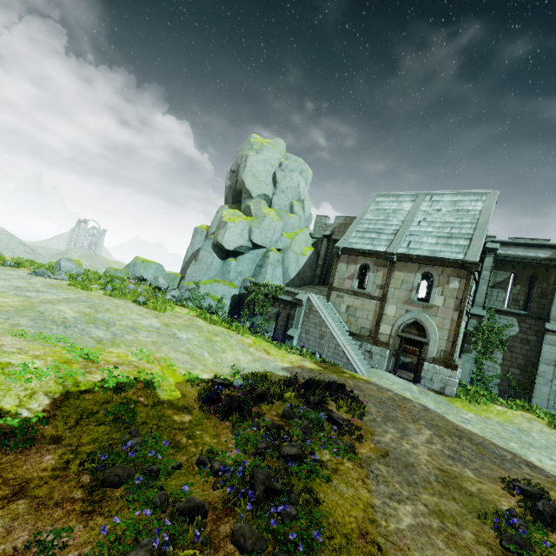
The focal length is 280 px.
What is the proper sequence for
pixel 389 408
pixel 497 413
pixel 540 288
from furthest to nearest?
pixel 540 288 → pixel 497 413 → pixel 389 408

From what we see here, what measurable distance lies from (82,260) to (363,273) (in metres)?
57.5

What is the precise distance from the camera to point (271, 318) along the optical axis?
20.5 metres

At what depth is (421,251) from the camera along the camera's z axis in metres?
17.3

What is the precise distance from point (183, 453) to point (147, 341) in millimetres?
5973

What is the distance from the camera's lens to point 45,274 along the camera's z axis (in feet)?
51.9

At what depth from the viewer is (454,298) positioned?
15.9 m

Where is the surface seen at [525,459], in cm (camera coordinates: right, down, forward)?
(868, 636, 977)

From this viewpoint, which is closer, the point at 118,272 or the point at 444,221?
the point at 444,221

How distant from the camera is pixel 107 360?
789cm

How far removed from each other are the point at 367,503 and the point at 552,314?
1816 cm

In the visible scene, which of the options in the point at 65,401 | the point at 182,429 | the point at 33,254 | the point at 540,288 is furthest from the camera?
the point at 33,254

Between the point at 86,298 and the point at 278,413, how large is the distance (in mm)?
10312

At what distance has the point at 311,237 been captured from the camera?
2797 cm

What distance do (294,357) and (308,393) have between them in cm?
563

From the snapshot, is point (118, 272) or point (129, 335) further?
point (118, 272)

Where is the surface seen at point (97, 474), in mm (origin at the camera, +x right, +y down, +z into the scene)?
(-3090, 3373, 4766)

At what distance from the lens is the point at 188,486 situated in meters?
4.84

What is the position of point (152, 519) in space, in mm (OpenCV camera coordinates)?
(-1903, 3655, 4215)

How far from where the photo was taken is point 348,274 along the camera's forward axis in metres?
20.0

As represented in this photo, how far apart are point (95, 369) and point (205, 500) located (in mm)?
4399

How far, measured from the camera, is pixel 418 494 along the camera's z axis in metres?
6.30

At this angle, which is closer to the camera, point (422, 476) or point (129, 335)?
point (422, 476)
